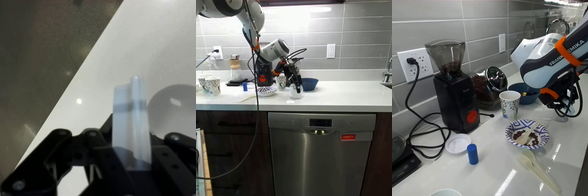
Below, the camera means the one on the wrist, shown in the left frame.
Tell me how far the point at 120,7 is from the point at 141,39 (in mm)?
38

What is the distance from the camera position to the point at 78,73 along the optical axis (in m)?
0.237

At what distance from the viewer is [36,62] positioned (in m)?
1.689

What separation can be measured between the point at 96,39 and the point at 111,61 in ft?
3.714

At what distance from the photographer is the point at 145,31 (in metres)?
0.182

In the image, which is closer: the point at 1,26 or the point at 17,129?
the point at 1,26

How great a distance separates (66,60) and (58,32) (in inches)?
8.64

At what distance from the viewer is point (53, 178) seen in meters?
0.092

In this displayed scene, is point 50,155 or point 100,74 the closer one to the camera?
point 50,155

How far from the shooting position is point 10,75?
197.1cm

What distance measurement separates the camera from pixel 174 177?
83mm

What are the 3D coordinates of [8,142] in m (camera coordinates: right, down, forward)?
(-1.060, 0.524, 2.295)

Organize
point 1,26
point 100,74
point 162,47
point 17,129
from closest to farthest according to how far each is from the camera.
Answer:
1. point 162,47
2. point 100,74
3. point 1,26
4. point 17,129

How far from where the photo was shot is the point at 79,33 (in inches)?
53.43

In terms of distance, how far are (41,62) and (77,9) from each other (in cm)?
54.8

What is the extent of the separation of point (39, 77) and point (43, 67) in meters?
0.108

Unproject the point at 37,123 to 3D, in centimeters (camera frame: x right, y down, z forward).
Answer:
(-57.8, 24.1, 186.3)

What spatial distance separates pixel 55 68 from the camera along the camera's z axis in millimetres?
1568

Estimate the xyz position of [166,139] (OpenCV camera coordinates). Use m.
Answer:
(0.042, 0.025, 0.125)

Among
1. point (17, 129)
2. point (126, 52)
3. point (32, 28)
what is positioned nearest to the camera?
point (126, 52)

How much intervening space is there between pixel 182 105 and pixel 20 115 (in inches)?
80.80

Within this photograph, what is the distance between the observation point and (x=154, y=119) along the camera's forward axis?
19.3cm

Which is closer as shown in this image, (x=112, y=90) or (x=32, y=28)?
(x=112, y=90)
